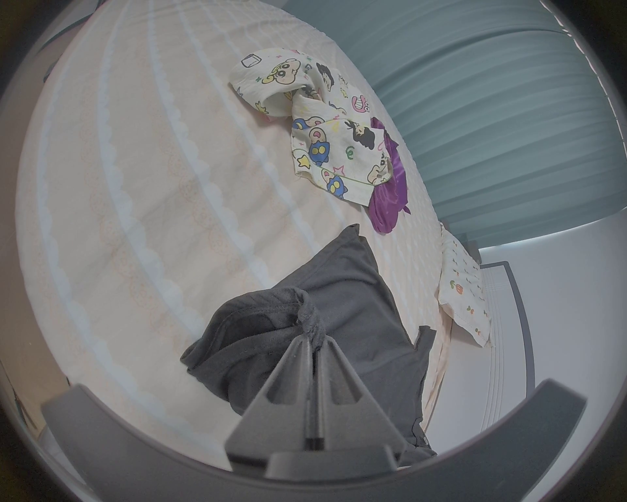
What's the distance to pixel (366, 185) from the camera position in centimeters? Reply in plain English.
I'd estimate 27.2 cm.

What depth does the camera see pixel (247, 112) at in centimeters? Reply in plain English.
Approximately 18.1 cm.

In this image, which is closer: pixel (444, 250) or pixel (194, 121)? Reply in plain English.
Pixel (194, 121) is closer.

